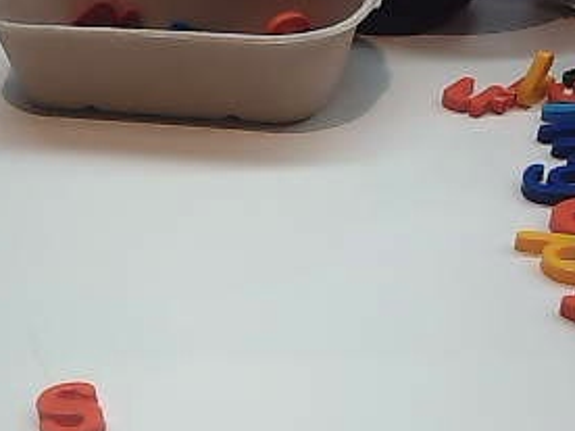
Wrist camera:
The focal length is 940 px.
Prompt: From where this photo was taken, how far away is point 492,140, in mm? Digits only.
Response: 424

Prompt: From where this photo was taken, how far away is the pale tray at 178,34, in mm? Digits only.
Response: 410

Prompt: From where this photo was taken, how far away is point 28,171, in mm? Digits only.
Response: 410

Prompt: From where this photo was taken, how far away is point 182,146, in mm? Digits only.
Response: 426

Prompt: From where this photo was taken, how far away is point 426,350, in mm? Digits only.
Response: 310

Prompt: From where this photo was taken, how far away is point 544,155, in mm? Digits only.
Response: 414

